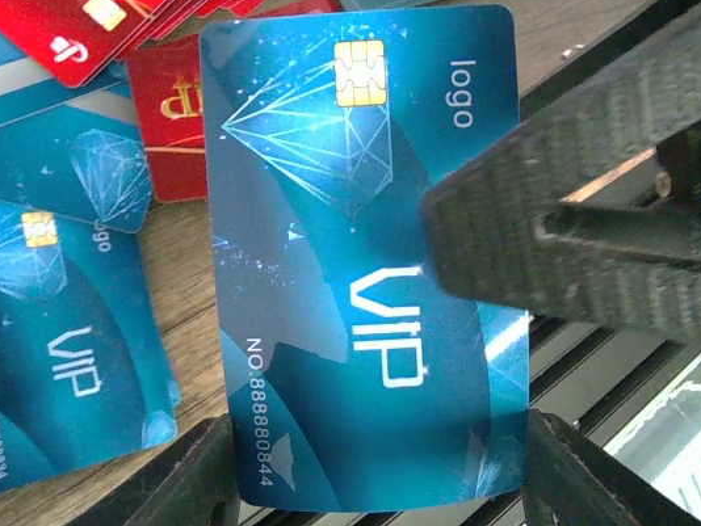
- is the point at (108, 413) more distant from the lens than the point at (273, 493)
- yes
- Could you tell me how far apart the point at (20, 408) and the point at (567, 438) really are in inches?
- roughly 6.1 inches
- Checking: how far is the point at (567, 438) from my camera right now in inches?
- roughly 3.1 inches
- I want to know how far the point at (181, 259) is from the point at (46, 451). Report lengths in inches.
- roughly 2.8 inches
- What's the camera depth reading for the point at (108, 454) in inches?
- roughly 6.4 inches
